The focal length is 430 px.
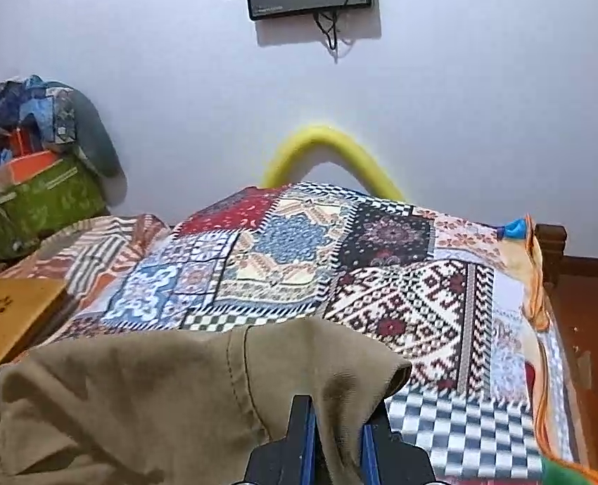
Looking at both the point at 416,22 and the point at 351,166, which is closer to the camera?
the point at 416,22

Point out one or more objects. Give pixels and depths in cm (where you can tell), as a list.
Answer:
- full green bag [36,198]: 147.8 cm
- pants [133,423]

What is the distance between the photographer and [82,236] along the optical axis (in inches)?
45.86

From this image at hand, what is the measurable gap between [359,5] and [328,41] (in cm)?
17.8

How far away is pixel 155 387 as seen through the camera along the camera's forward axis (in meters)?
0.146

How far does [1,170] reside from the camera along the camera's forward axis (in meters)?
1.451

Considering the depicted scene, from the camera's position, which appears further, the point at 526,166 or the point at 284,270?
the point at 526,166

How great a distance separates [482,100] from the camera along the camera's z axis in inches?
51.55

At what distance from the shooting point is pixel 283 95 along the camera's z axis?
1487 mm

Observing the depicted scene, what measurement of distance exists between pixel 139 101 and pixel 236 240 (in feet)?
3.924

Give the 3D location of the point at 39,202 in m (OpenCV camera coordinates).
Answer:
(-1.020, -0.190, 1.495)

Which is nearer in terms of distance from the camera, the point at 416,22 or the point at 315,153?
the point at 416,22

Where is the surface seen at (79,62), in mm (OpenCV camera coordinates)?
(-946, -808, 1599)

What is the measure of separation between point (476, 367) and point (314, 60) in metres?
1.236

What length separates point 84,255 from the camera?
3.476 ft

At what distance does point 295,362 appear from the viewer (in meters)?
0.125

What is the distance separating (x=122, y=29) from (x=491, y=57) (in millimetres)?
1363

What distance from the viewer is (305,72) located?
1427mm
